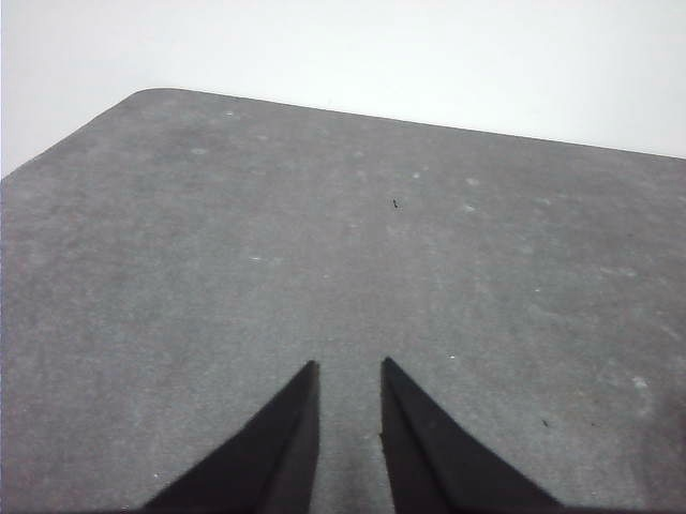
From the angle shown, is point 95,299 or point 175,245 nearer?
point 95,299

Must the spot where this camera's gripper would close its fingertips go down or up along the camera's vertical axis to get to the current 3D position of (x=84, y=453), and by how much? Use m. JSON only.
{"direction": "down", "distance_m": 0.059}

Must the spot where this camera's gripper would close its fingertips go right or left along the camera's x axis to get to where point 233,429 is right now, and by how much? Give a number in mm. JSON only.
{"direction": "left", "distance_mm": 59}

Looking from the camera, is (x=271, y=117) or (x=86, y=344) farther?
(x=271, y=117)

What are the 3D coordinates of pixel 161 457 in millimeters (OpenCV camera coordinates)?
(-87, 92, 224)

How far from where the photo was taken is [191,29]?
0.642 meters

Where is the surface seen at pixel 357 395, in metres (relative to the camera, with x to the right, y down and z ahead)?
(0.003, 0.077, 0.270)

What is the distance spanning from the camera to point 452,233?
444 mm

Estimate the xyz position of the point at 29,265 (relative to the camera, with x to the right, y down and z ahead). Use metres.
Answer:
(-0.215, 0.005, 0.327)

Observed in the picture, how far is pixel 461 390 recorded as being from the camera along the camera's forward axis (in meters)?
0.284

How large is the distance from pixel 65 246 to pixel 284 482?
12.98 inches

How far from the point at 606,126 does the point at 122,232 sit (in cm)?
65.6

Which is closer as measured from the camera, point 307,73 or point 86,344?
point 86,344

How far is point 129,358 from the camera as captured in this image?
27.0 centimetres

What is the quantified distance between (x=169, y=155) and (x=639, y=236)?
482mm

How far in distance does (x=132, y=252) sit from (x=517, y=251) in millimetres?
315

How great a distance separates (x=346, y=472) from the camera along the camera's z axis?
0.754ft

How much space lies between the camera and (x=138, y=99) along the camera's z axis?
2.083 ft

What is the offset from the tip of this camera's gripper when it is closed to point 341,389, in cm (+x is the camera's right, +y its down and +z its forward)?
(-0.6, 4.4, 14.9)

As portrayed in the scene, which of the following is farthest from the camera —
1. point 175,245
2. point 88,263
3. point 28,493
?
point 175,245

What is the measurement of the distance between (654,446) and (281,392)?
0.257 meters

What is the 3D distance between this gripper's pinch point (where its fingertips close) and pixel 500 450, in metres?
0.166

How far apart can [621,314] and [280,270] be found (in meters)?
0.259

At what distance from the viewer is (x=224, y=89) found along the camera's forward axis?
68.5 cm

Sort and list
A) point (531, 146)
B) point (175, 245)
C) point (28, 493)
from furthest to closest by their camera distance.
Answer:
point (531, 146), point (175, 245), point (28, 493)

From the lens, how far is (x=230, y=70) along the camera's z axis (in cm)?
67.0

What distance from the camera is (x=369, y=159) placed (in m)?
0.569
